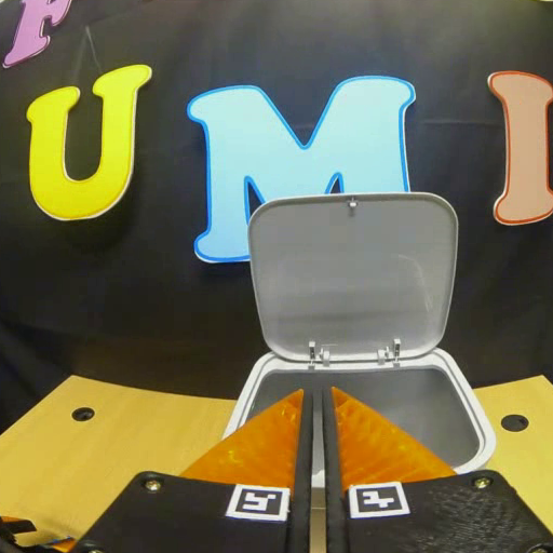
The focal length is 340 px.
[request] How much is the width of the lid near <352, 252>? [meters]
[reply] 0.19 m
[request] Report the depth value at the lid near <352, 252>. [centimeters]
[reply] 31 cm
